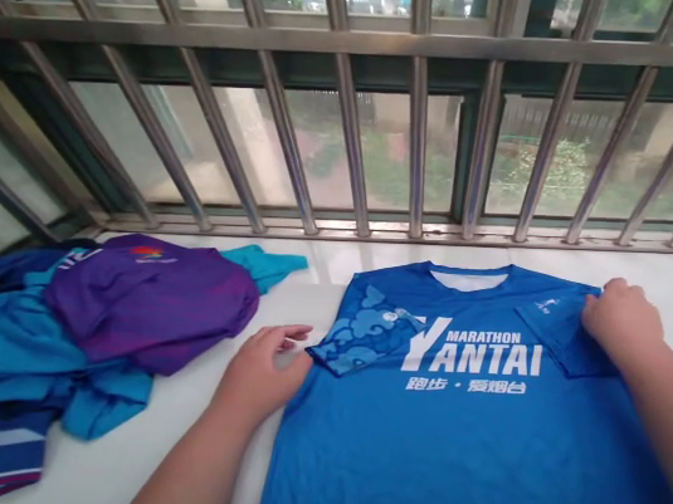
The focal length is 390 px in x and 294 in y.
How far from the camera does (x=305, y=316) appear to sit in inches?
35.41

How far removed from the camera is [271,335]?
51.7 centimetres

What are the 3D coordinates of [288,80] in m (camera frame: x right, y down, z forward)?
(-0.069, -0.357, 0.637)

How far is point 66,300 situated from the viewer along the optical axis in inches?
21.39

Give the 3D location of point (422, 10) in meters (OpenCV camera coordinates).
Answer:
(0.099, -0.373, 0.431)

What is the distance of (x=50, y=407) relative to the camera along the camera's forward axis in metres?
0.540

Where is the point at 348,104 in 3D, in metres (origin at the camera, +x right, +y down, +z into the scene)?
(0.020, -0.275, 0.552)

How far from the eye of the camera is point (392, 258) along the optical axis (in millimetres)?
817

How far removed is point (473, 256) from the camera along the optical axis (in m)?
0.713

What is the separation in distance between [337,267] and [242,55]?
20.33 inches

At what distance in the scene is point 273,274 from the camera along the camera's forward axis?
27.52 inches

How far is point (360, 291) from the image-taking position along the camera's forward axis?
2.123ft

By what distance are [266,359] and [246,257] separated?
0.948 ft

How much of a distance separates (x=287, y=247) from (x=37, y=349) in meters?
0.381

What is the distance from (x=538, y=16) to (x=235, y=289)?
2.102 ft

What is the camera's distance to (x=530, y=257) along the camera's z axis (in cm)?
68.0
